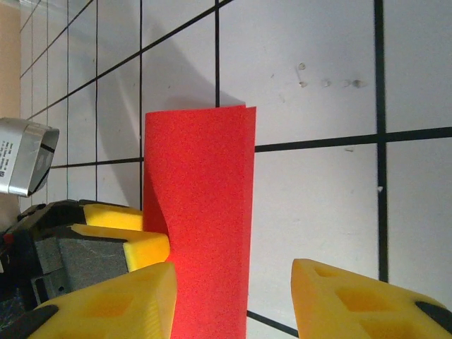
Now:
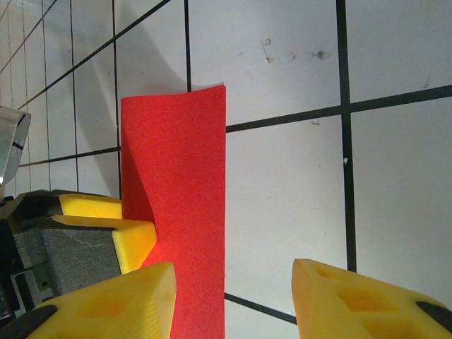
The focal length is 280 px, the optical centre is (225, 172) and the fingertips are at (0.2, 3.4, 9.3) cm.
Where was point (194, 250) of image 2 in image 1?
[211, 264]
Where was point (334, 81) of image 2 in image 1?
[370, 110]
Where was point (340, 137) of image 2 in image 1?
[375, 165]
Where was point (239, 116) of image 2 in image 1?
[268, 137]
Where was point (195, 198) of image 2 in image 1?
[215, 213]
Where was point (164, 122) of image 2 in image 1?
[188, 138]
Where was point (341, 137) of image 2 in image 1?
[376, 165]
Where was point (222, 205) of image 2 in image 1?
[245, 222]
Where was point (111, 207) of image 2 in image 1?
[133, 219]
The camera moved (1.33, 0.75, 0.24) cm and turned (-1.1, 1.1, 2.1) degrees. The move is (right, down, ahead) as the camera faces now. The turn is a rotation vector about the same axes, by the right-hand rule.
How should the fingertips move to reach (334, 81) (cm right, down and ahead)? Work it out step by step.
In image 1: (370, 110)
Lens distortion: small
Corrected for the turn = (370, 110) rotated by (1.1, -1.1, -2.1) degrees = (361, 100)
Disparity in x = 361 - 334 = 27 px
Pixels from centre = 361 - 225 = 136 px
Depth = (focal length * move right - pixels from centre * move ahead) / disparity = (280 * 1.33 - 136 * 0.24) / 27 = (372.4 - 32.64) / 27 = 339.76 / 27 = 12.6 cm
Right of the camera = (x - centre x) * depth / focal length = (334 - 225) * 12.6 / 280 = 4.9 cm
Down from the camera = (y - centre y) * depth / focal length = (81 - 172) * 12.6 / 280 = -4.1 cm
From the fingertips = (right, down, depth) - fingertips = (4.9, -4.1, 12.6) - (0.2, 3.4, 9.3) = (4.7, -7.5, 3.3) cm
Would the fingertips close on that exact spot? no
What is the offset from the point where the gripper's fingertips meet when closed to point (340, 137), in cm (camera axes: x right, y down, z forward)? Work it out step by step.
In image 1: (375, 165)
Lens distortion: small
Corrected for the turn = (375, 165) rotated by (1.1, -1.1, -2.1) degrees = (368, 154)
Disparity in x = 368 - 340 = 28 px
Pixels from centre = 368 - 225 = 143 px
Depth = (focal length * move right - pixels from centre * move ahead) / disparity = (280 * 1.33 - 143 * 0.24) / 28 = (372.4 - 34.32) / 28 = 338.08 / 28 = 12.1 cm
Right of the camera = (x - centre x) * depth / focal length = (340 - 225) * 12.1 / 280 = 5.0 cm
Down from the camera = (y - centre y) * depth / focal length = (137 - 172) * 12.1 / 280 = -1.5 cm
From the fingertips = (right, down, depth) - fingertips = (5.0, -1.5, 12.1) - (0.2, 3.4, 9.3) = (4.8, -4.9, 2.8) cm
Would the fingertips close on that exact spot? no
